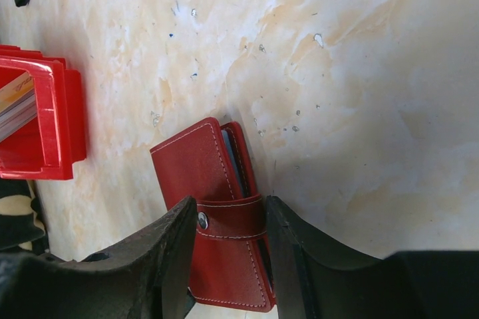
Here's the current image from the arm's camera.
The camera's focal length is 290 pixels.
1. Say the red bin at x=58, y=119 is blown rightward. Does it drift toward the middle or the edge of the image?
the middle
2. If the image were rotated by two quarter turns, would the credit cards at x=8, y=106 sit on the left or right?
right
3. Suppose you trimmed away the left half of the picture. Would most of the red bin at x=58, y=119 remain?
no
